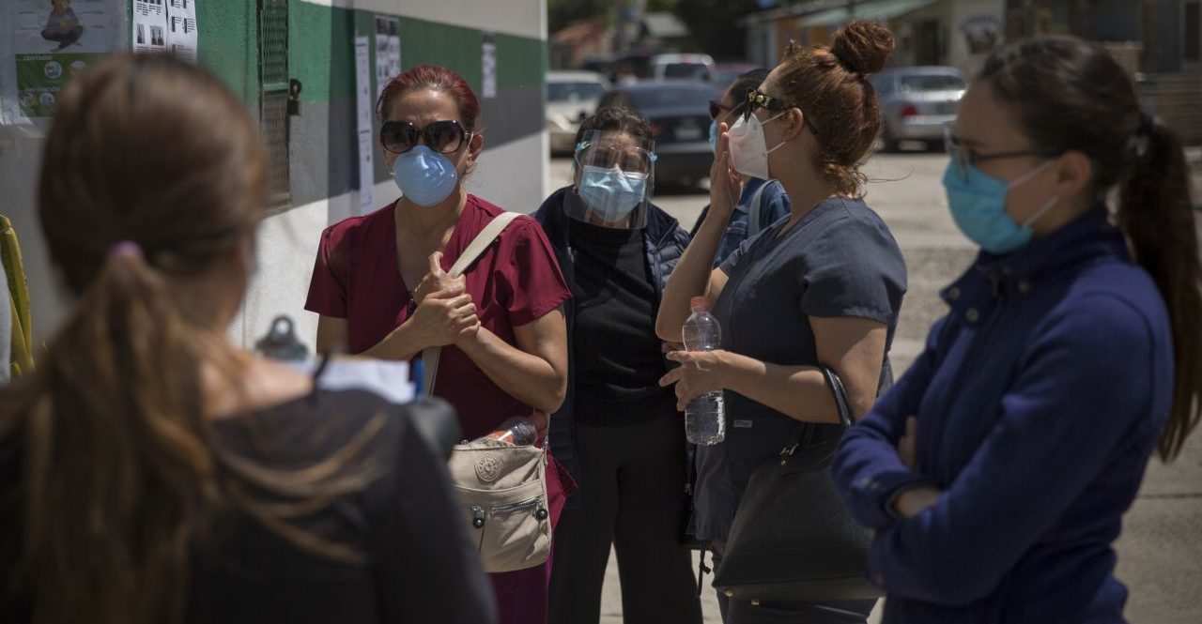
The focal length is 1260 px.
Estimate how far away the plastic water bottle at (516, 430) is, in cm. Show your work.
Edge pixels: (487, 435), (539, 434)
Physical size: about 13.1 cm
Size in the image = sqrt((539 - 487)^2 + (435 - 434)^2) = 52 px
Distance = focal length * physical size / size in the image = 1260 * 13.1 / 52 = 317.4 cm
